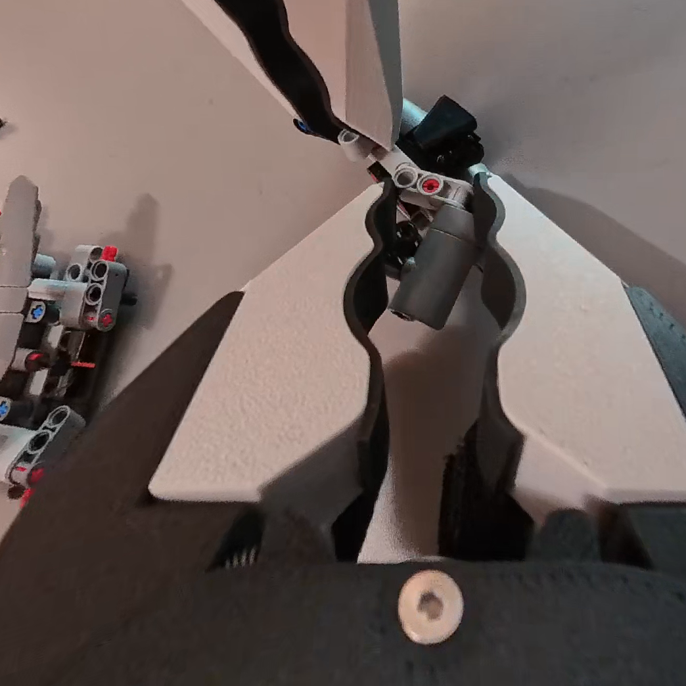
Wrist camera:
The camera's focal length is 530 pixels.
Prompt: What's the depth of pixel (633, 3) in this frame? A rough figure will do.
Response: approximately 15 centimeters

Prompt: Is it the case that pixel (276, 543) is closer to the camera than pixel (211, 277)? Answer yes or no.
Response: yes

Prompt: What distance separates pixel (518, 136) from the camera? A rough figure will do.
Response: approximately 16 centimeters

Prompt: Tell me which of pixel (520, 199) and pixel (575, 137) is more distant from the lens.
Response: pixel (575, 137)

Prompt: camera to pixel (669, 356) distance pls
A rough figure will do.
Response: approximately 8 centimeters

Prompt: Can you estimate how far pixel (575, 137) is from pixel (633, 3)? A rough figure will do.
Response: approximately 5 centimeters

